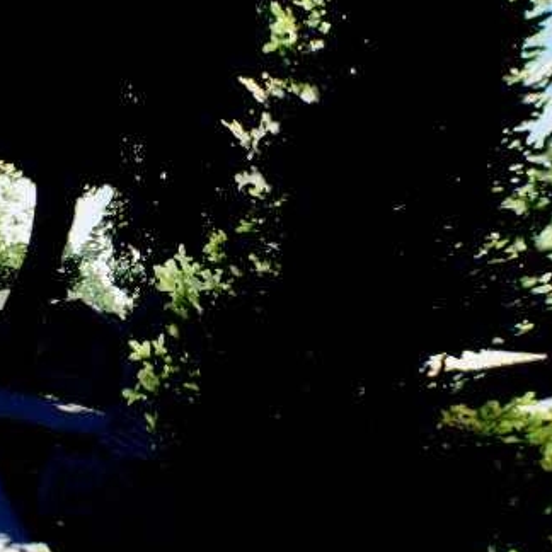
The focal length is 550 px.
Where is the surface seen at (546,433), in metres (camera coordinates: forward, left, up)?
(7.68, -3.28, -1.99)

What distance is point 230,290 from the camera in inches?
328

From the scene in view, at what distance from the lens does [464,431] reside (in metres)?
7.90

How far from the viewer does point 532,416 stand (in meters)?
7.61

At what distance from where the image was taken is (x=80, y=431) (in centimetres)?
2000

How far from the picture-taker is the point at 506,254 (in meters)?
7.18

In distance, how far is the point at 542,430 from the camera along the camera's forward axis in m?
7.67

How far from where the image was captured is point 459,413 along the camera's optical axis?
26.0 feet

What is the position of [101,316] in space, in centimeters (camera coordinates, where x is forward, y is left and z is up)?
(3966, 1343, -308)

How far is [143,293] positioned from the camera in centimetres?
5516

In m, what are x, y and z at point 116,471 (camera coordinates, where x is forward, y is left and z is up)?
(9.73, 2.99, -3.61)

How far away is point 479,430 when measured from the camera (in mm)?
7946
